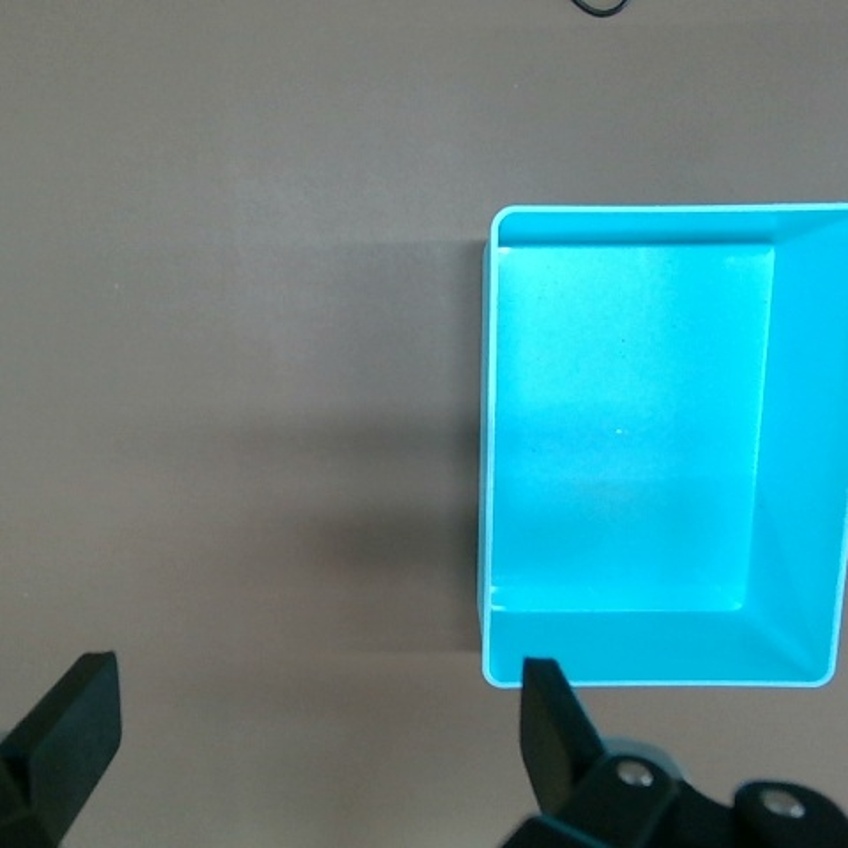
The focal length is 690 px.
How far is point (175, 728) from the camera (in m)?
0.59
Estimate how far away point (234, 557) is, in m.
0.57
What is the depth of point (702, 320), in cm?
52.9
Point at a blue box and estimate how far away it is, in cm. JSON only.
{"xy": [679, 348], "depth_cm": 53.3}
